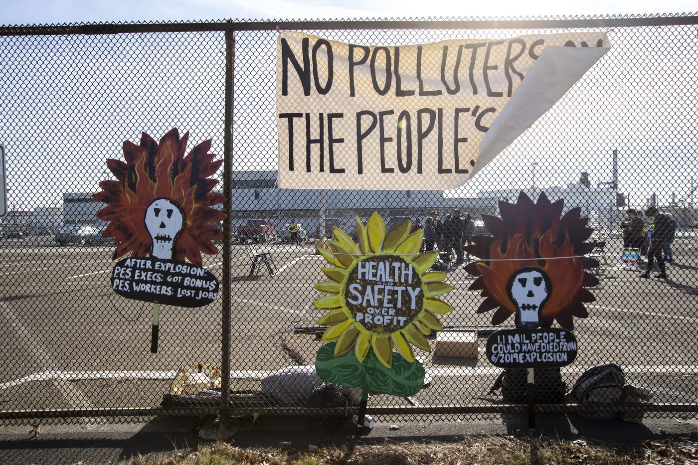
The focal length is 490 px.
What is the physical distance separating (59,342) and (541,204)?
6438 mm

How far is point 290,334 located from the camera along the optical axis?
284 inches

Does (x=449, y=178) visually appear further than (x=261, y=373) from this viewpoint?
No

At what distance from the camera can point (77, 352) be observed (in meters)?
6.22

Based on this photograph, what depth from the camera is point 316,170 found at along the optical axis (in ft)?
13.3

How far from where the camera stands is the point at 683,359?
16.7 ft

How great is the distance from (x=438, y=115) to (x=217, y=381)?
10.4 feet

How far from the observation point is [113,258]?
4090 mm

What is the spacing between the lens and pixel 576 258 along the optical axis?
12.7 feet

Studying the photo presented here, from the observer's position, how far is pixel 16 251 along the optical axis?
6395mm

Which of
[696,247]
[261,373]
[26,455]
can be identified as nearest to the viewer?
[26,455]

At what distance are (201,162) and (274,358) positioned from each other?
116 inches

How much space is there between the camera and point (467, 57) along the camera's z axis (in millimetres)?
3998

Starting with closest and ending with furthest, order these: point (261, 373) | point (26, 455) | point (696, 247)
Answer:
point (26, 455), point (261, 373), point (696, 247)

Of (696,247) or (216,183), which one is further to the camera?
(696,247)

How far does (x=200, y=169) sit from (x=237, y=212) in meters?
0.53

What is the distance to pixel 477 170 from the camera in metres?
3.98

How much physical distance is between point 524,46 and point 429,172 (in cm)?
127

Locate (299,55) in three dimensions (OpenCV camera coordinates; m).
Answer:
(-0.40, -1.46, 4.02)

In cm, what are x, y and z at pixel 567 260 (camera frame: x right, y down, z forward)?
(174, 22, 390)

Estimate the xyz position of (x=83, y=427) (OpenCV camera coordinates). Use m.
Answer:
(-2.20, 1.62, 4.05)

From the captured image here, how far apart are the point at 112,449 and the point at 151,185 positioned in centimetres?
205

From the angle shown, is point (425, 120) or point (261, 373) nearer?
point (425, 120)
